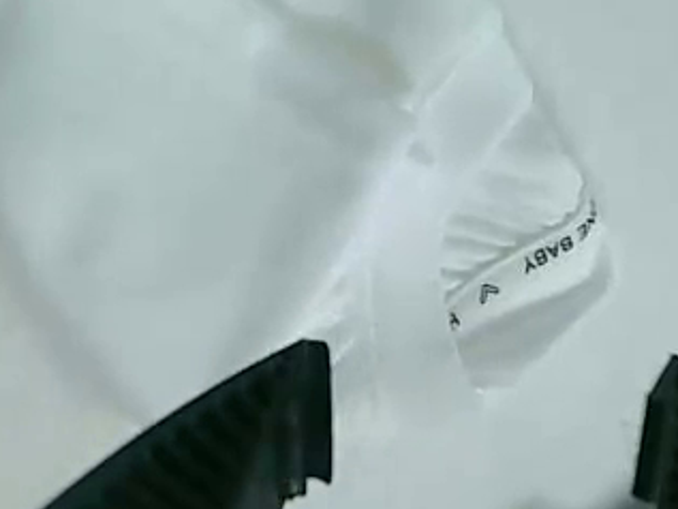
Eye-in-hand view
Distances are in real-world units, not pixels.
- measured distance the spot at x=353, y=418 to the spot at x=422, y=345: 0.026 meters
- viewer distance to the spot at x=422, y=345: 0.249 meters
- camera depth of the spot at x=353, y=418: 0.251 meters
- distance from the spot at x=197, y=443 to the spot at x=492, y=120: 0.148 meters
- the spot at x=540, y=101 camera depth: 0.239 meters
